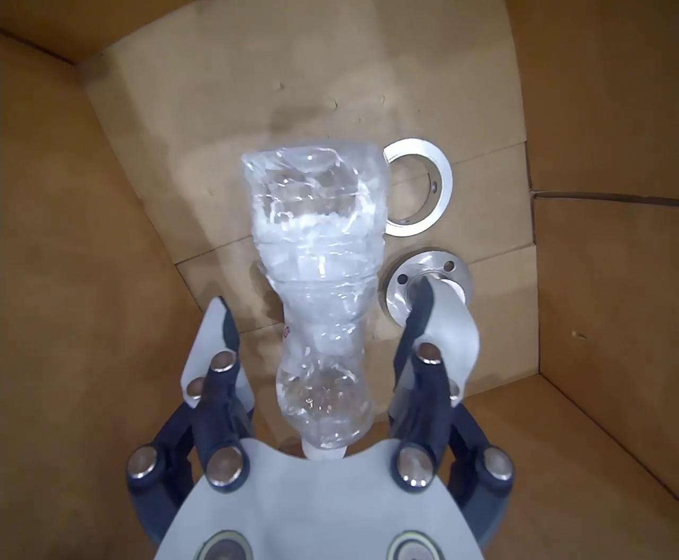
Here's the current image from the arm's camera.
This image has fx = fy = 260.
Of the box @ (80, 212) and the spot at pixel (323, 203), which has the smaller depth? The spot at pixel (323, 203) sits closer.
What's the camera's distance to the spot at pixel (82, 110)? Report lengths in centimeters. The depth is 11.8 cm.
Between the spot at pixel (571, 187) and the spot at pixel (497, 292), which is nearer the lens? It's the spot at pixel (571, 187).
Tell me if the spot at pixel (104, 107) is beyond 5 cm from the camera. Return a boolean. True
